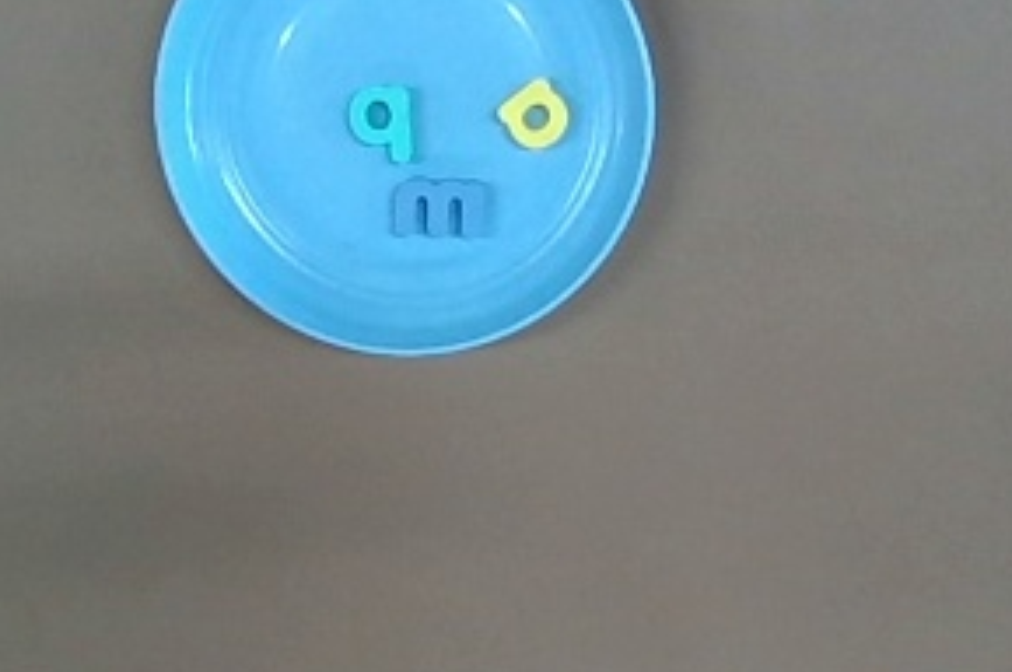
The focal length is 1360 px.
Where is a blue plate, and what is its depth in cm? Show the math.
Location: (404, 57)
Edge pixels: (155, 106), (653, 106)
Apparent size = 653 − 155 = 498 px
Actual size ≈ 19.8 cm
Depth = focal length × actual size / apparent size = 1360 × 19.8 / 498 = 54.1 cm
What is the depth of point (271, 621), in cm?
59.8
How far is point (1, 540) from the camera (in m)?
0.59
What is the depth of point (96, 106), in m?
0.56
